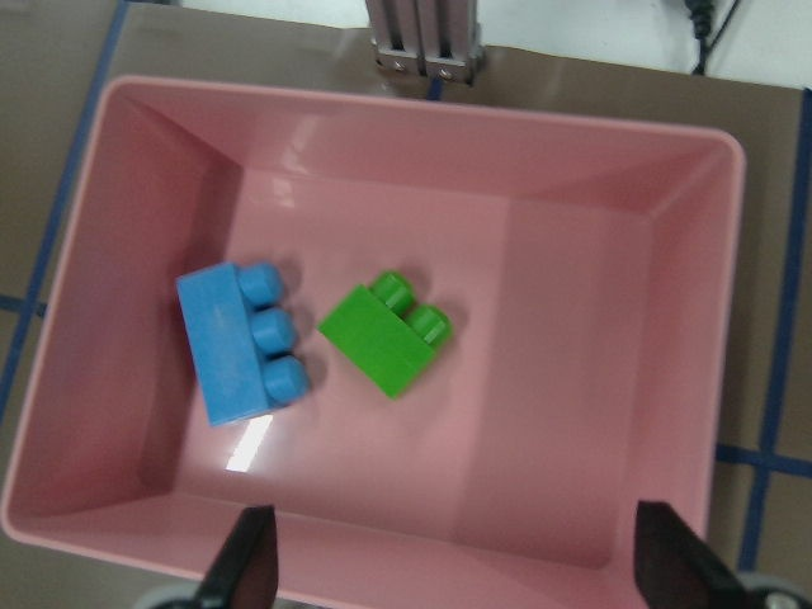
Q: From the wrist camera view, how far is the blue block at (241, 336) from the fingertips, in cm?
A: Roughly 23.0 cm.
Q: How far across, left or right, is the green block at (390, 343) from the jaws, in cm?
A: Close to 2.3 cm to the left.
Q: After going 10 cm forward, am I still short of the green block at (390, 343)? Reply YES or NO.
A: YES
